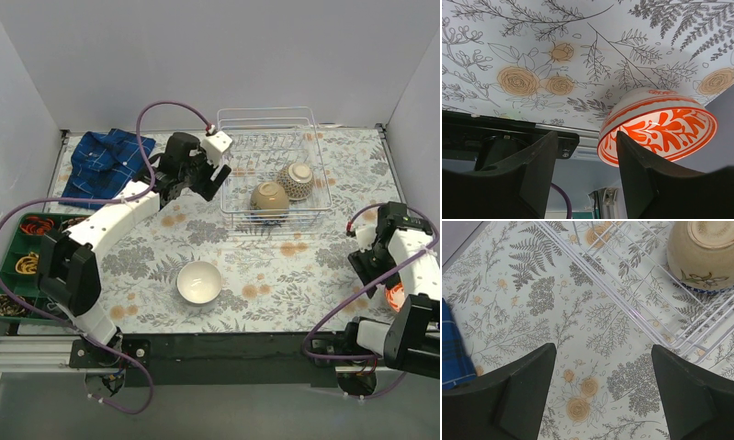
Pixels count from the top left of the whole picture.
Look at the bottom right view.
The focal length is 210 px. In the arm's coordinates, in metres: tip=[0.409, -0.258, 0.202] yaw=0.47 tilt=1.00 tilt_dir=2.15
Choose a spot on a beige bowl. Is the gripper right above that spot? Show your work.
Beige bowl: pixel (717, 241)
Going straight down, the gripper lands at: (623, 348)
Offset right in the picture ~ 0.110 m
Offset up in the picture ~ 0.113 m
Picture right, in the arm's axes = (cos(yaw), sin(yaw)) = (cos(0.47), sin(0.47)) = (0.892, 0.453)
Picture up, in the arm's axes = (-sin(yaw), cos(yaw)) = (-0.453, 0.892)
Move = offset right * picture right + offset up * picture up = 0.110 * (0.892, 0.453) + 0.113 * (-0.453, 0.892) = (0.047, 0.151) m
Target = tip + move = (0.409, -0.258) + (0.047, 0.151) = (0.456, -0.107) m
Length of the move = sqrt(0.047**2 + 0.151**2) = 0.158 m
Lined up (within 0.02 m)? 0.158 >= 0.02, so no
